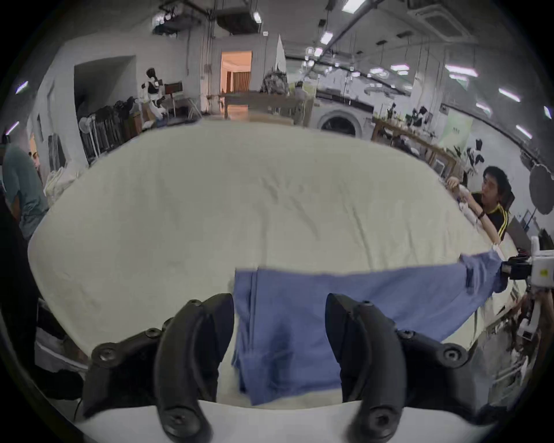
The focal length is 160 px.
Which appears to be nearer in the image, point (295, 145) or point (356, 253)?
point (356, 253)

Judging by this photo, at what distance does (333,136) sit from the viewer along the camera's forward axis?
834 millimetres

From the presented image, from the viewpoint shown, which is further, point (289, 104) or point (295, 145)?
point (289, 104)

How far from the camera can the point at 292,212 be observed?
305 mm

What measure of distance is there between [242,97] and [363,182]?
1.433 meters

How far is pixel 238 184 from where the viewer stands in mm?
347

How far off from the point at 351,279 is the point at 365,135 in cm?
163.6

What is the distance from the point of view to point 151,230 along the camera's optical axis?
228mm

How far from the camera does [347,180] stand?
17.06 inches

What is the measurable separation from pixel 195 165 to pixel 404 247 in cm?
53.5

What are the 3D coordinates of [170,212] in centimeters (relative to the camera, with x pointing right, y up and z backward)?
(-19.5, 1.7, -26.1)

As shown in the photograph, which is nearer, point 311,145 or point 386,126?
point 311,145

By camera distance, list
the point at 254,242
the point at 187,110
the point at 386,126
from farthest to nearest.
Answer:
the point at 187,110
the point at 386,126
the point at 254,242

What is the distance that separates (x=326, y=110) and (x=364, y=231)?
1.389 metres

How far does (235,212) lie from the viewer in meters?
0.284

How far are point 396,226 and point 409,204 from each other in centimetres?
16.5

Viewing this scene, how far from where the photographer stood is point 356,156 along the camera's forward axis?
23.98 inches

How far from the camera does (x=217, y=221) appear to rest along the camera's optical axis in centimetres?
26.3

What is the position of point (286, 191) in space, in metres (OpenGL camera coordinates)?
(0.021, 0.067, -0.352)

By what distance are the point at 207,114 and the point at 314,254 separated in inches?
228.93

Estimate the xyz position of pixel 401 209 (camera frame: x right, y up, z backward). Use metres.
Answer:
(0.343, 0.036, -0.369)

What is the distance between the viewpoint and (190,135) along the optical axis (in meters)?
0.591

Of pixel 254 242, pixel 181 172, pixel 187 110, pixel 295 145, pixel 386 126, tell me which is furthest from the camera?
pixel 187 110
